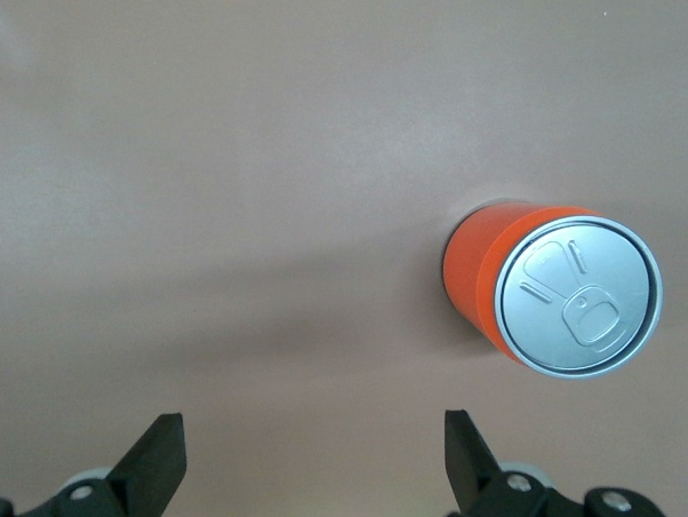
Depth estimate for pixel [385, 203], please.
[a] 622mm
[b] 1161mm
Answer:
a
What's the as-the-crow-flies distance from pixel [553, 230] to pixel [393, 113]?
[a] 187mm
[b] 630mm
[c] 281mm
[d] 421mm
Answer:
c
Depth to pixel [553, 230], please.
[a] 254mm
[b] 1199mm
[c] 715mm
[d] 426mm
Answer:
d
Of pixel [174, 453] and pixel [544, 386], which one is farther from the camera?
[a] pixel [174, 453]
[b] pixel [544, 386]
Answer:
b
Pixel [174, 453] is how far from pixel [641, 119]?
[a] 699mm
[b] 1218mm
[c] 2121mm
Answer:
a
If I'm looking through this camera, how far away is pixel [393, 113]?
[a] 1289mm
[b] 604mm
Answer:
b
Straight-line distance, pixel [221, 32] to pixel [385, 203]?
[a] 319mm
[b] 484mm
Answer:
a
